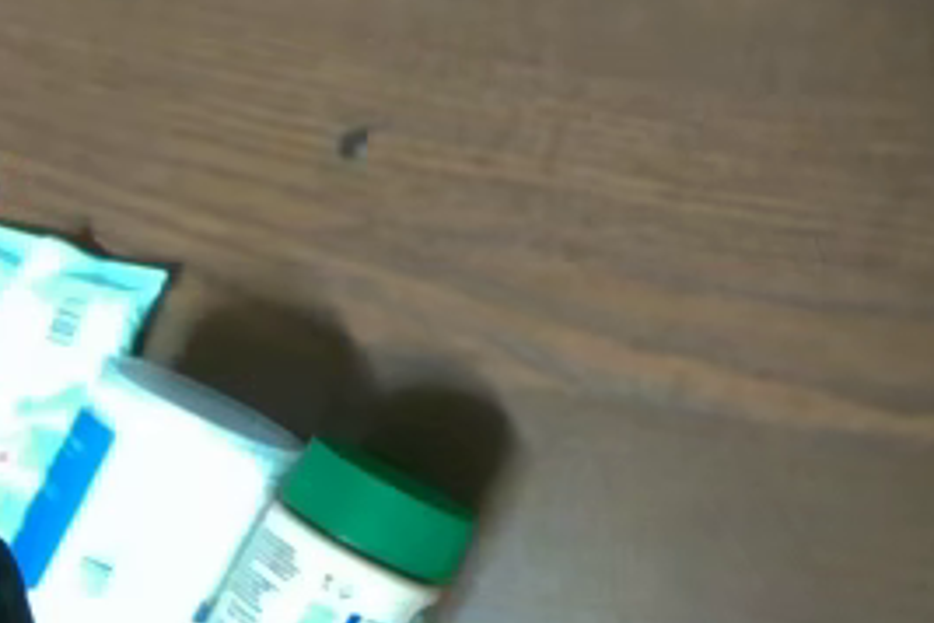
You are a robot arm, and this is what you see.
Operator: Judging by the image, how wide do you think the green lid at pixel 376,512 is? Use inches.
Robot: 1.1 in
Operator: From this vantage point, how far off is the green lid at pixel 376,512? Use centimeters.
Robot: 37.5 cm
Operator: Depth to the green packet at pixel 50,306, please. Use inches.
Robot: 17.4 in
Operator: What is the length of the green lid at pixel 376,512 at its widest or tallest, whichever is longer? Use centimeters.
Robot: 6.5 cm
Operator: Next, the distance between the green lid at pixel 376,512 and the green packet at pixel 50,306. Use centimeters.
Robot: 16.7 cm
